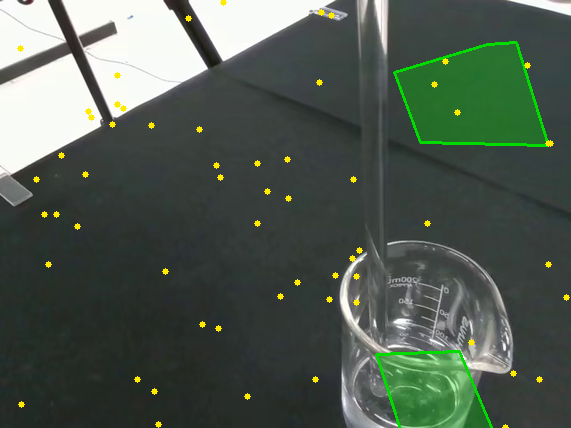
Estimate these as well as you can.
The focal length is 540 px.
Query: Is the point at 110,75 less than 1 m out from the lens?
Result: No.
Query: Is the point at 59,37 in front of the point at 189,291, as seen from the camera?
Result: No.
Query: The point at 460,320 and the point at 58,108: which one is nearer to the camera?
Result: point at 460,320
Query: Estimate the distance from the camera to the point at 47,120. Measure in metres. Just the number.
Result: 1.98
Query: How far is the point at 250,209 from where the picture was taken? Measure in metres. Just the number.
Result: 0.43
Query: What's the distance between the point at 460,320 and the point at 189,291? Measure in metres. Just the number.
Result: 0.19
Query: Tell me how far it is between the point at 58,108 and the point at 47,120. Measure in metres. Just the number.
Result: 0.08
